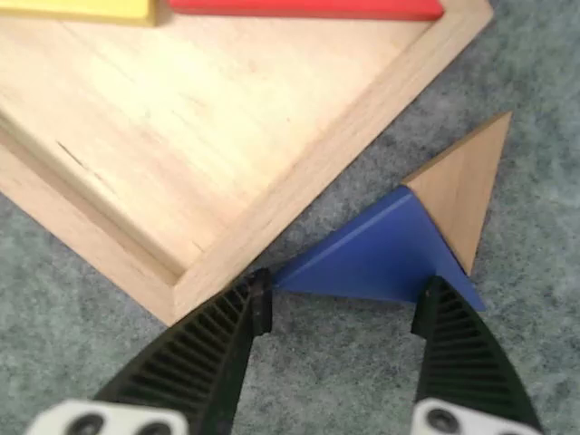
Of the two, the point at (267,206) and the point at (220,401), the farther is the point at (267,206).
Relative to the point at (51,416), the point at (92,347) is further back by 53 millimeters.
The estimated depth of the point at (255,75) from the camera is 110 millimeters.
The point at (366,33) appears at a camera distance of 111 millimeters.
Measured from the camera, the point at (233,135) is 113 millimeters away.
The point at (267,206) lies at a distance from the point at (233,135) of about 22 millimeters.
